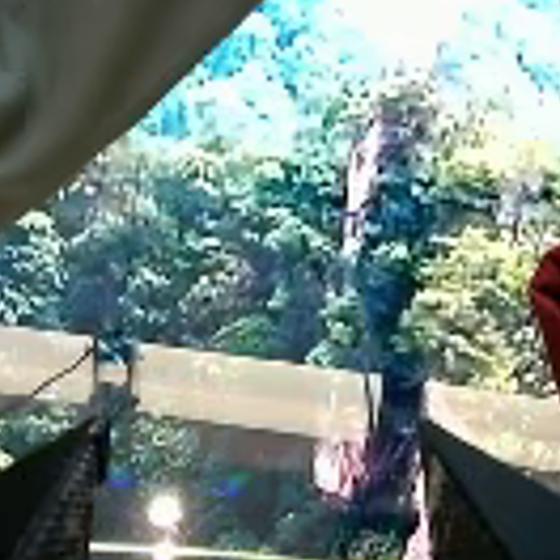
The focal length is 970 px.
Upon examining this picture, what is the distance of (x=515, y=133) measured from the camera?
0.310 metres

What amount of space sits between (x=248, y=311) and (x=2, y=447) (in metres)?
0.106

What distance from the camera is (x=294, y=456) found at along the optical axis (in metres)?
0.341

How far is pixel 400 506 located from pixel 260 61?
0.160 m

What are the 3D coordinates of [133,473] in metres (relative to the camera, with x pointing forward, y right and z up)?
(0.347, -0.053, -0.070)

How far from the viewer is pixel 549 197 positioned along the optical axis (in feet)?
1.029

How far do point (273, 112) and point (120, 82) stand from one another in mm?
50

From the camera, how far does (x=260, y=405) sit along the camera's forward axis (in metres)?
0.336

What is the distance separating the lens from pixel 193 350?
33.3 centimetres

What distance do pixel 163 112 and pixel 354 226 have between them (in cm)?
7.2

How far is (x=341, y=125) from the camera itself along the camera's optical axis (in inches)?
12.32

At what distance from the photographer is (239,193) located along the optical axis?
1.048ft

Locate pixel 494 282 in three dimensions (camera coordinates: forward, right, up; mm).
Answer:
(321, 70, -1)

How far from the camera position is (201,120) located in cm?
31.5

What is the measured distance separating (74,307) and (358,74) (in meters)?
0.123

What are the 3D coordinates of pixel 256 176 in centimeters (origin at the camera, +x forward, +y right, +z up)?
(31.8, -0.8, 3.4)

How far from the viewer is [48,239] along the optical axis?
327mm
